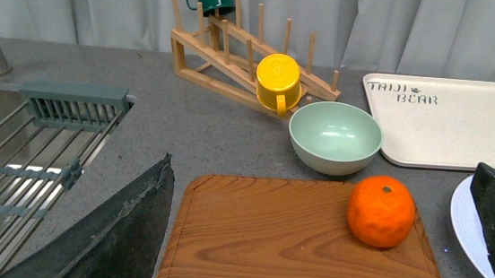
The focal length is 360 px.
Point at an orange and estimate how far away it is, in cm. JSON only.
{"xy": [381, 209], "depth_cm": 37.6}
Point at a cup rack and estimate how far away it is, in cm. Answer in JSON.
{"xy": [206, 52], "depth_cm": 65.6}
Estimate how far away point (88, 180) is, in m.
0.483
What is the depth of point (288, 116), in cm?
61.7
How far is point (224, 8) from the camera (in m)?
0.741
